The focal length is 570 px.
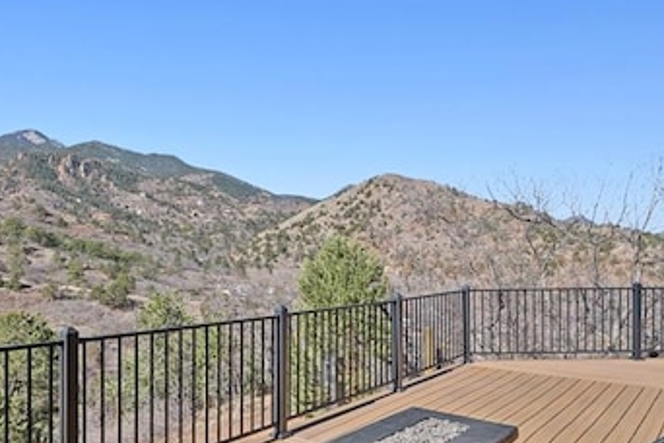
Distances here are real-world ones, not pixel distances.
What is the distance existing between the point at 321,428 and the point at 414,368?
2948mm

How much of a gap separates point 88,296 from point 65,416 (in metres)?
16.1

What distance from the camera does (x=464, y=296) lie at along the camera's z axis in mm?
7001

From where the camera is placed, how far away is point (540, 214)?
15.7 meters

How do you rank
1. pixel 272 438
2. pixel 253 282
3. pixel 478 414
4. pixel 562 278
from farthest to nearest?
1. pixel 253 282
2. pixel 562 278
3. pixel 478 414
4. pixel 272 438

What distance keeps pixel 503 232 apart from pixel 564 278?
13.8 ft

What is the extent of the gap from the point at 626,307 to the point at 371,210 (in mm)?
19381

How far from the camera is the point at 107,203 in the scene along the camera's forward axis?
2769 centimetres

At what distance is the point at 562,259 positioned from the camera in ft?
52.6

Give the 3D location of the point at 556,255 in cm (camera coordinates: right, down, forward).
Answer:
(570, 95, 1617)

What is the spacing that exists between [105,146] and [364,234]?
55.8 ft

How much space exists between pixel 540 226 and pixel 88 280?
1403cm

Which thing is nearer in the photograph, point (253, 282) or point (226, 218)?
point (253, 282)

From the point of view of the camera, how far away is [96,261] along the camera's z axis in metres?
20.5

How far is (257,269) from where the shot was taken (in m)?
23.9

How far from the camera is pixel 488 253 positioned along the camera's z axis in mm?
19322

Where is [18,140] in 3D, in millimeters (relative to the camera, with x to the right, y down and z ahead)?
(-17943, -4651, 30806)

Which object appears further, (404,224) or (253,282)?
(404,224)

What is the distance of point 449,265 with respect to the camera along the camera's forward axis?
21.7 metres

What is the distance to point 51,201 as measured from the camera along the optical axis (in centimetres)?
2533

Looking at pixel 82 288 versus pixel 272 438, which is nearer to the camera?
pixel 272 438

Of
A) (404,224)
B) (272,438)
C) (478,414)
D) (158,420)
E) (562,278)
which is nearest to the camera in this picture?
(272,438)

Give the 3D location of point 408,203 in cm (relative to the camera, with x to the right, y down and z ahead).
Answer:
(368, -85, 3033)
